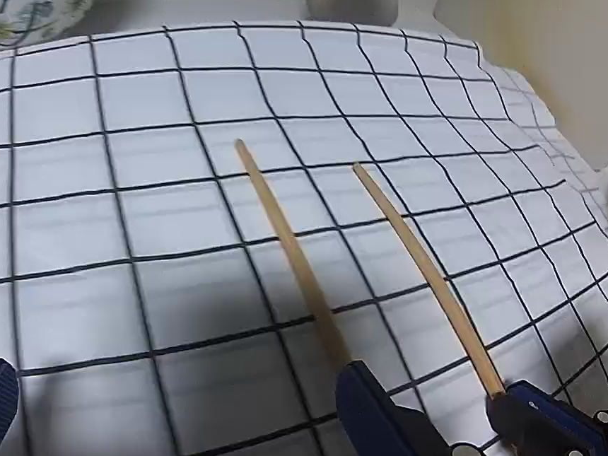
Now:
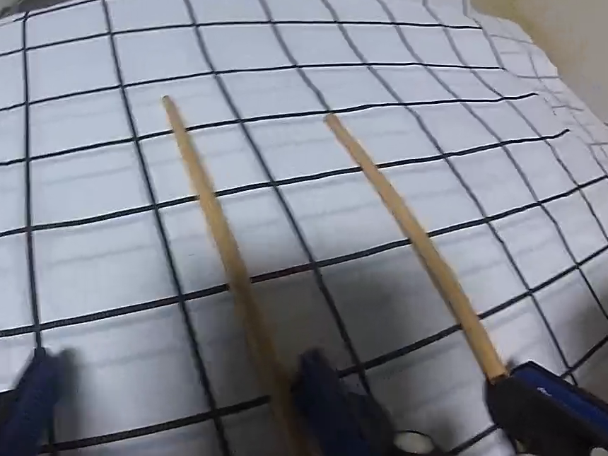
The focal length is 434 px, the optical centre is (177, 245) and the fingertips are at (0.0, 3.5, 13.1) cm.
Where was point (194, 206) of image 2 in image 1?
[276, 246]
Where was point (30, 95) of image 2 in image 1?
[106, 124]
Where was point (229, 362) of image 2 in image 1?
[317, 383]
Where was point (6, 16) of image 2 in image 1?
[67, 37]
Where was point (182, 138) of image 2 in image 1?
[258, 181]
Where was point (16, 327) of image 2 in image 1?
[128, 354]
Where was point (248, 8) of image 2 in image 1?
[299, 55]
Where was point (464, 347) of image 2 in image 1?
[473, 372]
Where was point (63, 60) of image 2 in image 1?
[134, 91]
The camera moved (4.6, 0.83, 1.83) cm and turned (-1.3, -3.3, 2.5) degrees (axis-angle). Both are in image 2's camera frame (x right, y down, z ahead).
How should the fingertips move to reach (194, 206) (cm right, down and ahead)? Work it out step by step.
Same point in image 1: (276, 246)
Lens distortion: small
Without the rotation = (276, 246) rotated by (1.3, 3.3, -2.5) degrees = (302, 231)
Shift in x = 302 - 194 = 108 px
Pixels from centre = 302 - 177 = 125 px
Depth = (focal length * move right - pixels from centre * move ahead) / shift = (434 * 4.6 - 125 * 1.83) / 108 = (1996.4 - 228.75) / 108 = 1767.65 / 108 = 16.4 cm
Right of the camera = (x - centre x) * depth / focal length = (194 - 177) * 16.4 / 434 = 0.6 cm
Down from the camera = (y - centre y) * depth / focal length = (206 - 245) * 16.4 / 434 = -1.5 cm
Offset = (right, down, depth) - fingertips = (0.6, -1.5, 16.4) - (0.0, 3.5, 13.1) = (0.6, -5.0, 3.3) cm
Would the fingertips close on that exact spot? no
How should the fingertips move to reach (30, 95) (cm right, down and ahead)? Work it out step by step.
Same point in image 1: (106, 124)
Lens distortion: too large to triangulate
Depth: about 19.7 cm
Right of the camera: about -7.3 cm
Down from the camera: about -7.4 cm
Offset = (right, down, depth) - fingertips = (-7.3, -7.4, 19.7) - (0.0, 3.5, 13.1) = (-7.3, -10.9, 6.6) cm
Would the fingertips close on that exact spot? no
